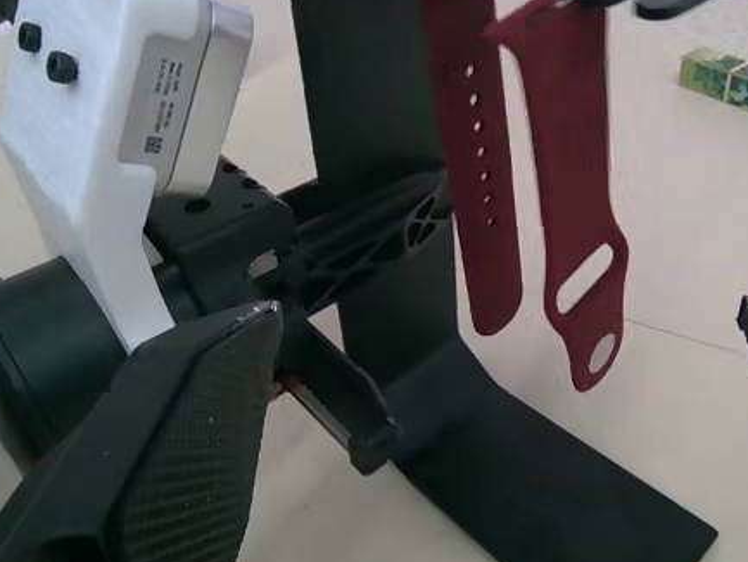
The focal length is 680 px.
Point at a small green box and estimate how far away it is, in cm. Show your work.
Position in the image: (731, 80)
Edge pixels: (732, 103), (746, 61)
Size in the image = sqrt((746 - 732)^2 + (103 - 61)^2) = 44 px
True size ≈ 2.8 cm
Depth = focal length * true size / size in the image = 680 * 2.8 / 44 = 43.3 cm
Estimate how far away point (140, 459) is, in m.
0.061
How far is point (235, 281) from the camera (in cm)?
15.0
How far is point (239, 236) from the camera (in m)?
0.148
